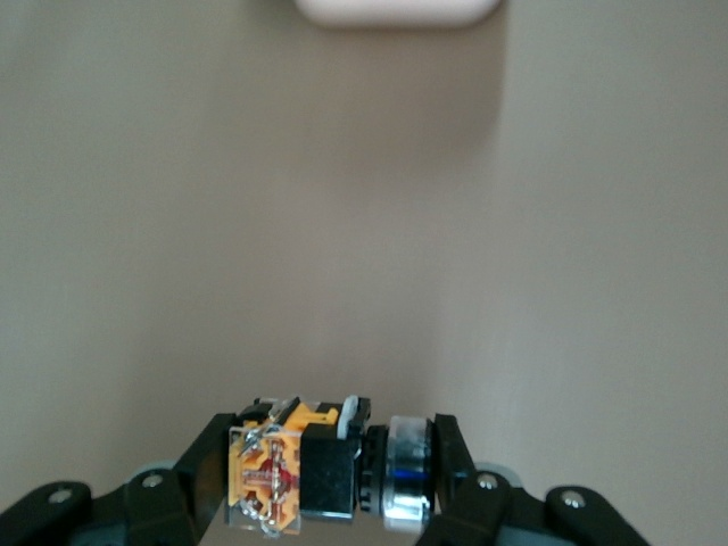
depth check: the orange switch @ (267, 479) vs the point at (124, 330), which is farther point at (124, 330)
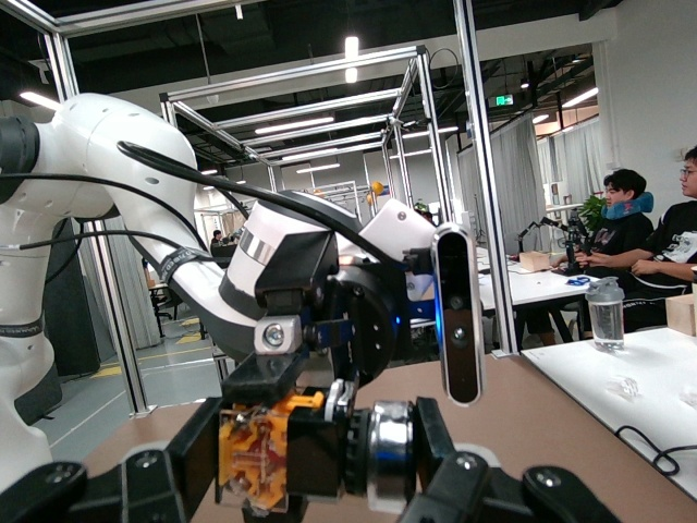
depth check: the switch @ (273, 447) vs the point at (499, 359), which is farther point at (499, 359)
